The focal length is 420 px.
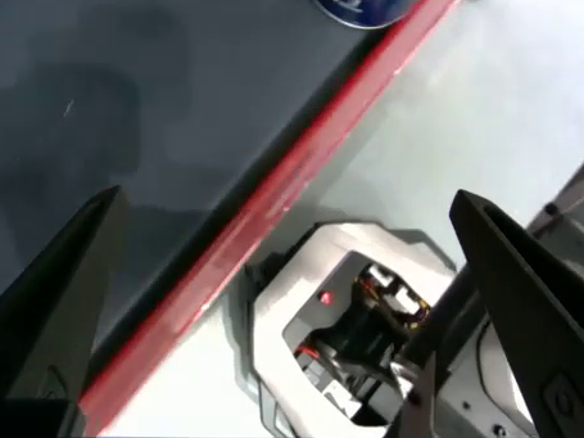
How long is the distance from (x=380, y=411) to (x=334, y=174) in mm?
646

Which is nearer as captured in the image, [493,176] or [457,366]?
[457,366]

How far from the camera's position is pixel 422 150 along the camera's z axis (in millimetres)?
1344

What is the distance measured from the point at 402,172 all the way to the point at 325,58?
115.4cm

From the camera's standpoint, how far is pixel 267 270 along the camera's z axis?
1.006 metres

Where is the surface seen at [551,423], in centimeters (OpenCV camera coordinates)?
(5.2, 4.1, 8.8)

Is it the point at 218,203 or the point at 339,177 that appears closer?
the point at 218,203

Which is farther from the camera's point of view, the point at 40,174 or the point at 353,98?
the point at 353,98

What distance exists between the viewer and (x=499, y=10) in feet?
4.716

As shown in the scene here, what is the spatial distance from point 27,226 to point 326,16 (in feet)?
0.570

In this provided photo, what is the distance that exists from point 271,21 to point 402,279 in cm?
92.8

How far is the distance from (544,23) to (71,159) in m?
1.740

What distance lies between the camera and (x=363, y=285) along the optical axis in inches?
40.49

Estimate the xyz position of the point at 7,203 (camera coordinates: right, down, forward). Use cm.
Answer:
(-12.0, -0.7, 16.7)

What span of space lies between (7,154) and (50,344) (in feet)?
0.426

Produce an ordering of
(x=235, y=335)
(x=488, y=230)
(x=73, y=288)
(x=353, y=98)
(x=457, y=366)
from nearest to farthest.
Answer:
(x=73, y=288) < (x=488, y=230) < (x=353, y=98) < (x=457, y=366) < (x=235, y=335)

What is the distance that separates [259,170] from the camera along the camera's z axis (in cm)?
19.9

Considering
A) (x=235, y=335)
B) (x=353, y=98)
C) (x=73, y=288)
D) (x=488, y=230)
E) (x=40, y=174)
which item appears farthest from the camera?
(x=235, y=335)

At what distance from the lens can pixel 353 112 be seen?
0.231m

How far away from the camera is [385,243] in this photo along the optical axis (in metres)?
1.040

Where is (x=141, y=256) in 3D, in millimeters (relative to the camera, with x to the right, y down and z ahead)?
(-67, 17, 182)

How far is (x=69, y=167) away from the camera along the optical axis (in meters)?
0.176

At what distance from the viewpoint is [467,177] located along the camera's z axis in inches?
54.68
